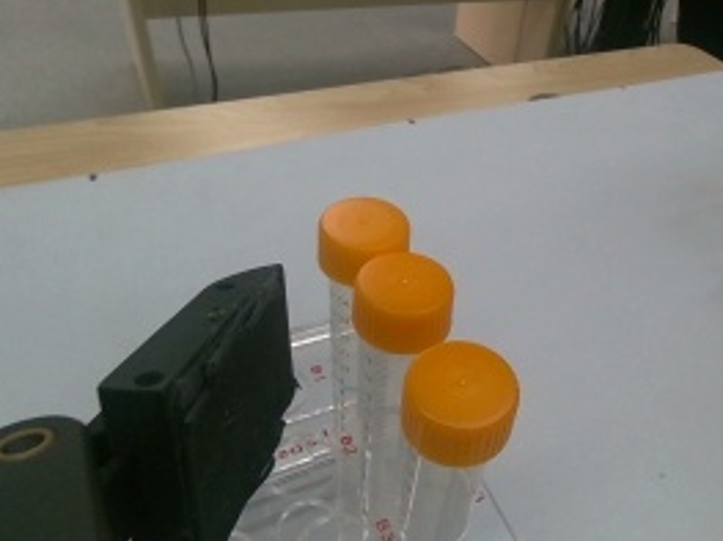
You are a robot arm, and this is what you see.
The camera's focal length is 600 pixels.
width across the orange cap @ 460,394 (cm) = 2.0
measured depth of the orange cap @ 460,394 (cm) = 10.3
